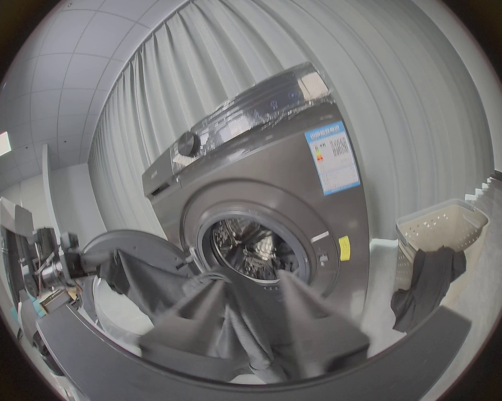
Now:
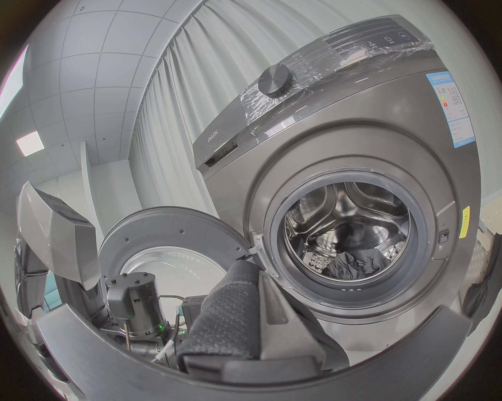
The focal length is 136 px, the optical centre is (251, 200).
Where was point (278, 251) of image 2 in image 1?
[206, 260]
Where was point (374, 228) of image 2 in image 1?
hidden
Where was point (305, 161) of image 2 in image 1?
[211, 202]
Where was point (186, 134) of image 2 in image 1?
[144, 147]
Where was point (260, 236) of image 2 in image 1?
[193, 248]
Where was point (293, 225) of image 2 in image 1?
[233, 235]
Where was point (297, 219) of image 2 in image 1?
[236, 231]
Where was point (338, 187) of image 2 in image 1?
hidden
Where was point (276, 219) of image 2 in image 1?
[199, 238]
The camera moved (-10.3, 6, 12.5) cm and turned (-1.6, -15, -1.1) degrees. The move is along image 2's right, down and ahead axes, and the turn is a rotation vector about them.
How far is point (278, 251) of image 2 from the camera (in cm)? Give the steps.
Same point in image 1: (206, 260)
Lens distortion: too large to triangulate
Depth by eye: about 30.7 cm
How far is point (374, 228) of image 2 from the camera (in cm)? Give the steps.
Same point in image 1: hidden, so can't triangulate
Depth by eye: about 40.6 cm
